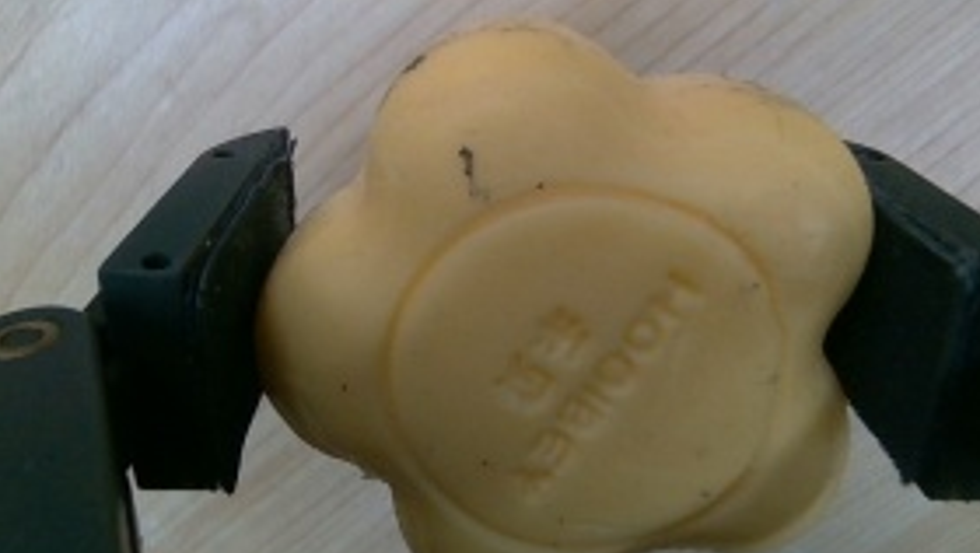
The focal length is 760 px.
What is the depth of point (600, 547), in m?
0.068
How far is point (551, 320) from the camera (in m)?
0.062
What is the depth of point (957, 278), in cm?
6.4
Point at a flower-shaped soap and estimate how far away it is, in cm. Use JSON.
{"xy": [554, 299], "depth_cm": 6.2}
